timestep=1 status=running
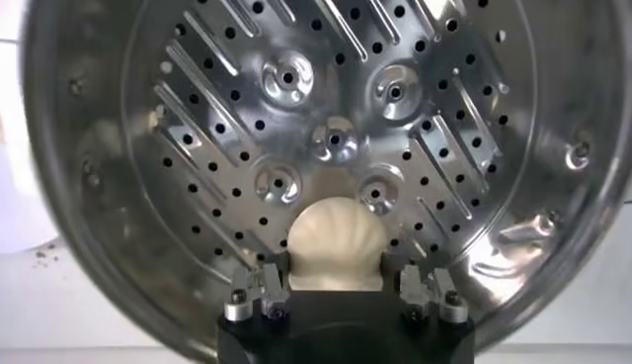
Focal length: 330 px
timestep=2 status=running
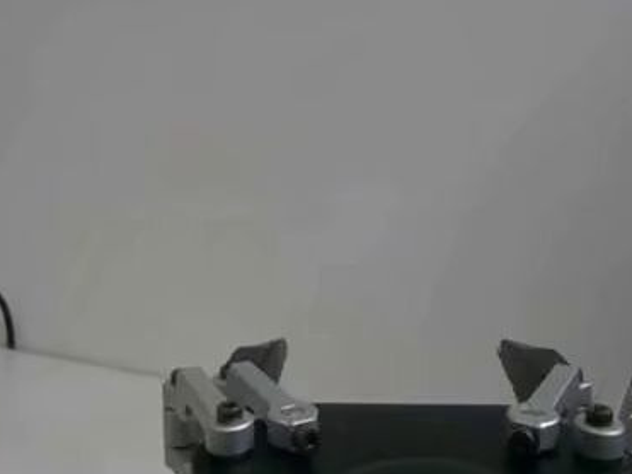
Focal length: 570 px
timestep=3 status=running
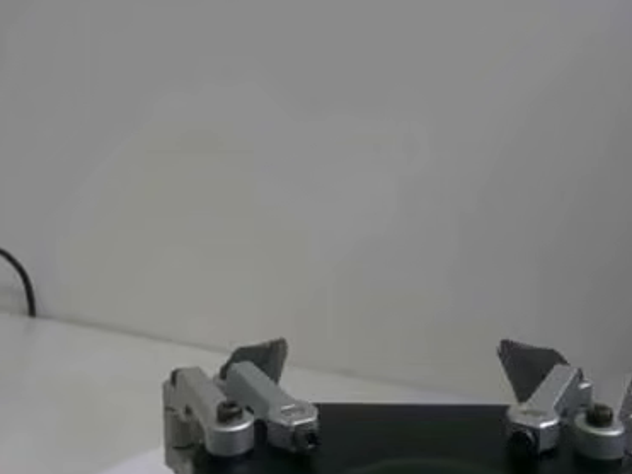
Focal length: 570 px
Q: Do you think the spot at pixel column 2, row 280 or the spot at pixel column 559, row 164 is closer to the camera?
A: the spot at pixel column 559, row 164
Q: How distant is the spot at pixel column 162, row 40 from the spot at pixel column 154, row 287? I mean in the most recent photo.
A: about 27.0 cm
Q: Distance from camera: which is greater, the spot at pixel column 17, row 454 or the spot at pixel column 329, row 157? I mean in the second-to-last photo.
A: the spot at pixel column 329, row 157
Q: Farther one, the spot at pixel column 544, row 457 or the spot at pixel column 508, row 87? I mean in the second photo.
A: the spot at pixel column 508, row 87
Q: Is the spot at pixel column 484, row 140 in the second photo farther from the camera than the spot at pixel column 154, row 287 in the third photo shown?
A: no
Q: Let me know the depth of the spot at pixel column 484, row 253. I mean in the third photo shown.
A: about 58.7 cm
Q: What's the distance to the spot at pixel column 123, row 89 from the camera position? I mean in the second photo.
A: about 61.4 cm
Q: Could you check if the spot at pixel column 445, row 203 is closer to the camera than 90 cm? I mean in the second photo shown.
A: yes
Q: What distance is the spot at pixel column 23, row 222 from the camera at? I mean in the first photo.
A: about 37.5 cm
